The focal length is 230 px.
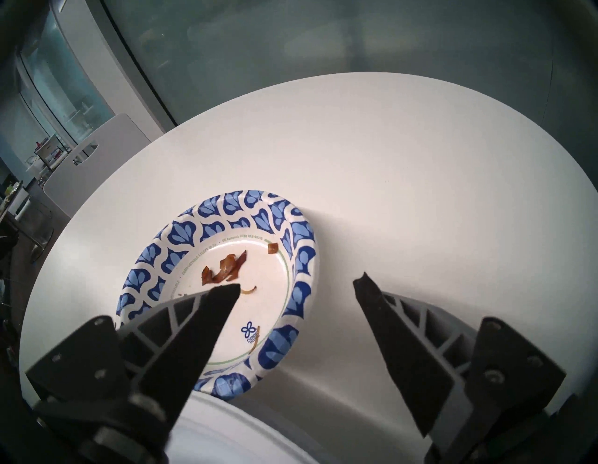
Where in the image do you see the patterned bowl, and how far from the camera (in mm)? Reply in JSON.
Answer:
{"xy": [272, 274], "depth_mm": 204}

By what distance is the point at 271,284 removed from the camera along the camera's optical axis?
0.199 metres

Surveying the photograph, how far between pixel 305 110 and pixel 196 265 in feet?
1.016

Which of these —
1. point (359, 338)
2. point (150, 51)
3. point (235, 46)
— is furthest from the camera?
point (150, 51)

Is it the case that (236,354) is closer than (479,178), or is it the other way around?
(236,354)

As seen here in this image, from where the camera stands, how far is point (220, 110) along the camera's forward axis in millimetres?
516

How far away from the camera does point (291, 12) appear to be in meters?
0.466

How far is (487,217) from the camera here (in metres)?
0.174

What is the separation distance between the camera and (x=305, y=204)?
246 mm

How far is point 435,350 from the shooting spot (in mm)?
62

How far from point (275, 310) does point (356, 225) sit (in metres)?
0.105

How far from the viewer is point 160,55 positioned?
74.4 centimetres

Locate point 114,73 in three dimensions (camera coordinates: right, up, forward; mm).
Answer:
(-825, 691, 831)

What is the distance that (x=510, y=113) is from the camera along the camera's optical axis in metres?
0.242

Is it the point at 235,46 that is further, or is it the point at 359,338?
the point at 235,46

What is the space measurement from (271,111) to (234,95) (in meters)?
0.469

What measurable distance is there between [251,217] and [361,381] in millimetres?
163

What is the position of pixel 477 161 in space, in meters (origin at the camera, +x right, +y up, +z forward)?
(0.191, 0.068, 0.213)
